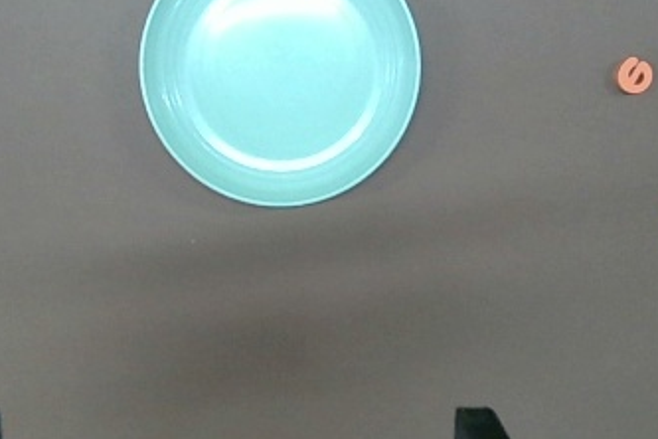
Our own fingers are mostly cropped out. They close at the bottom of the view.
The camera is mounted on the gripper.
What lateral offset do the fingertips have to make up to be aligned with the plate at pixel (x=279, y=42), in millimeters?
10 millimeters to the right
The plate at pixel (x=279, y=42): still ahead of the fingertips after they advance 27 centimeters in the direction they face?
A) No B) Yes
B)
